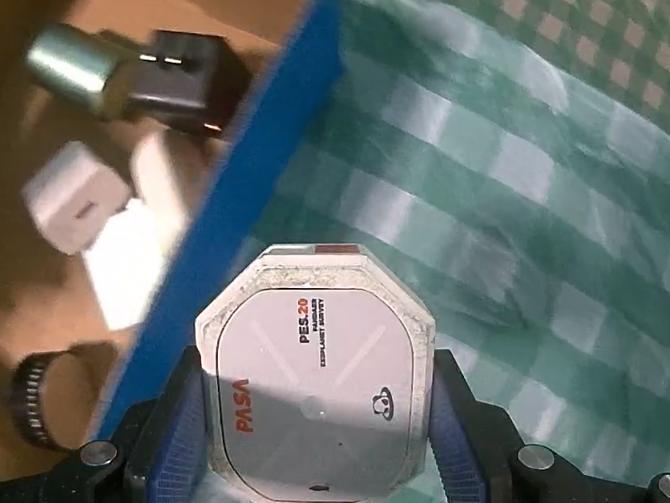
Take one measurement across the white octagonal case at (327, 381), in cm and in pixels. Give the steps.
Physical size ≈ 5.1 cm
Opposite edges: (205, 381), (432, 381)
Size in the image = 432 - 205 = 227 px
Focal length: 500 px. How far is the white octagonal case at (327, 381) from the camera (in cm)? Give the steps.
Depth = focal length * physical size / size in the image = 500 * 5.1 / 227 = 11.2 cm
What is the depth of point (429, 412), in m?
0.106
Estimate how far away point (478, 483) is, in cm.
7.4
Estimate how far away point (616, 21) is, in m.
0.561
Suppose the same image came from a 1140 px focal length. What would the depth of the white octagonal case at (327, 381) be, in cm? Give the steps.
Depth = focal length * physical size / size in the image = 1140 * 5.1 / 227 = 25.6 cm
